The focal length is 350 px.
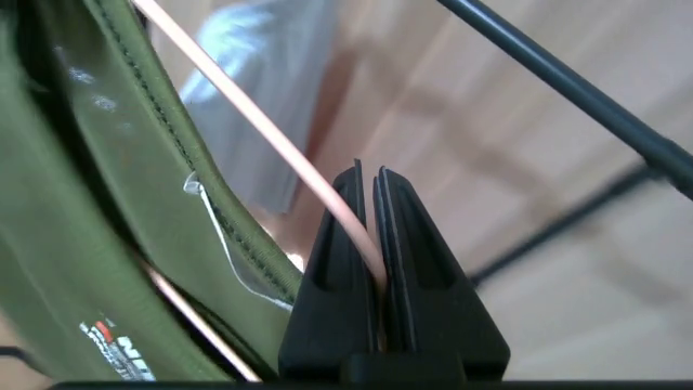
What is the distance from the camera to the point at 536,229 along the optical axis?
744 mm

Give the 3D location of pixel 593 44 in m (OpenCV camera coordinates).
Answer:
(0.356, -0.216, 0.492)

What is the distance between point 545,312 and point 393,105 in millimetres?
677

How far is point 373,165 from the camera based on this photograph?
0.823 m

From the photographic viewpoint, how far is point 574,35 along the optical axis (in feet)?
1.623

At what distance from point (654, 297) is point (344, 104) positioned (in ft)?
2.525

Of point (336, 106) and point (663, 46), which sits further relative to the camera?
point (336, 106)

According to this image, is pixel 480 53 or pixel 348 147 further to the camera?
pixel 348 147

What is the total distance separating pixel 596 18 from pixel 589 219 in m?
0.379

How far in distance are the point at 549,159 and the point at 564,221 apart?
15.5 centimetres

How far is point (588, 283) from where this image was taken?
78.2 centimetres

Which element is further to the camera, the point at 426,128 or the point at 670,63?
the point at 426,128

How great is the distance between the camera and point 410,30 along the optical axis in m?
0.585

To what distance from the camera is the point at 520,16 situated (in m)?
0.507

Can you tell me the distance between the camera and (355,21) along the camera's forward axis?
61.5cm

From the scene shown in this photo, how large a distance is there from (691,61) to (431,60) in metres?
0.345

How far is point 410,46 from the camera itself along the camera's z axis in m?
0.601

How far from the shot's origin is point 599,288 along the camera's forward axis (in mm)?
779

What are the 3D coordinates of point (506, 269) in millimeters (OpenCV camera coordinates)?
(401, 179, 862)

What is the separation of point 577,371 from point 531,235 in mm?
520

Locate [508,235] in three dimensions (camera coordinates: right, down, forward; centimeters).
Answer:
(37.1, 8.8, 78.8)
